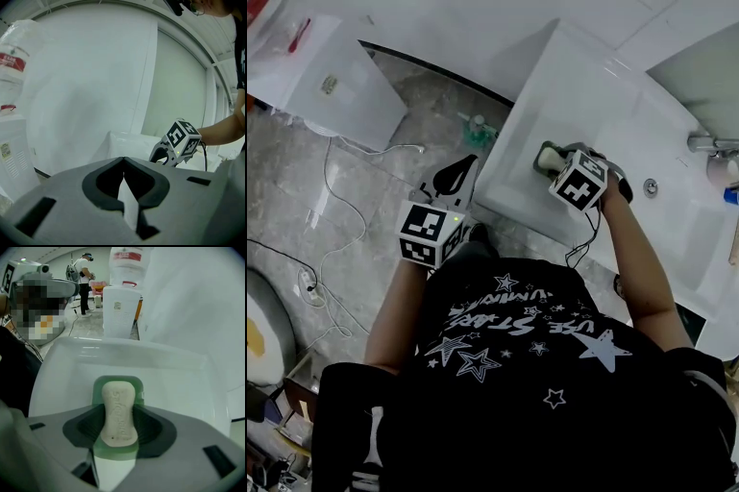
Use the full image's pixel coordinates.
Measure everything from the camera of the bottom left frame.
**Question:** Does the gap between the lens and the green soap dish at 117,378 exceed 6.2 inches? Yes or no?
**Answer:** no

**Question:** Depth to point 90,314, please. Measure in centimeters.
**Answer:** 155.1 centimeters

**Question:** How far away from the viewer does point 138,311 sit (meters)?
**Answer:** 1.319 meters

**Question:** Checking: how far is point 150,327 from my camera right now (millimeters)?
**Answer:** 800 millimeters

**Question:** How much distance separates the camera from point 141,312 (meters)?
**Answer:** 1.167 meters

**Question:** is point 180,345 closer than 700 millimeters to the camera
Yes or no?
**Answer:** yes

